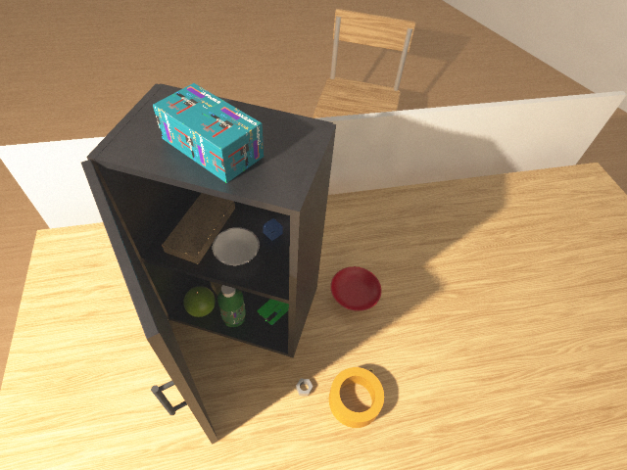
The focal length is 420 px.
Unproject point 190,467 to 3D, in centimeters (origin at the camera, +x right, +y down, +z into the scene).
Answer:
(-24.2, 45.8, 82.9)

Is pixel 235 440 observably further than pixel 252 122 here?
Yes

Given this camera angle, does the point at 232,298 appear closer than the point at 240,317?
Yes

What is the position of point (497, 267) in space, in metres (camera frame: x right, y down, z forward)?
(0.508, 0.091, 1.165)

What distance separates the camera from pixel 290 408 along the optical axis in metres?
0.907

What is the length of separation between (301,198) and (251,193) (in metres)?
0.070

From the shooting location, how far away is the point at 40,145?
105.0 centimetres

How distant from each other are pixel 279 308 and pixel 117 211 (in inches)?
18.44

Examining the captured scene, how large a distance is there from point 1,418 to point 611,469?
1.260 meters

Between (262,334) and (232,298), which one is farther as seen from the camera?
(262,334)

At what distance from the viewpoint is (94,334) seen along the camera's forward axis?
985 millimetres

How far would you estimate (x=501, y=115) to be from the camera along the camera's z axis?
1291 mm

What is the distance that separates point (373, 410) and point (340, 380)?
0.090m

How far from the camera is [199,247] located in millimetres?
799

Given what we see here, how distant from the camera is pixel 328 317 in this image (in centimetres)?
104.4

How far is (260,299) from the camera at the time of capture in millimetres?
1050

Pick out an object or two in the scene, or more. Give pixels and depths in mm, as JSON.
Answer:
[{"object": "bowl", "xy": [235, 246], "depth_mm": 831}, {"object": "card", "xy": [273, 310], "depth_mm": 1032}, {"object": "bottle", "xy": [231, 306], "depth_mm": 926}]

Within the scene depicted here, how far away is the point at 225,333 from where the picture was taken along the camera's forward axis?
990 mm
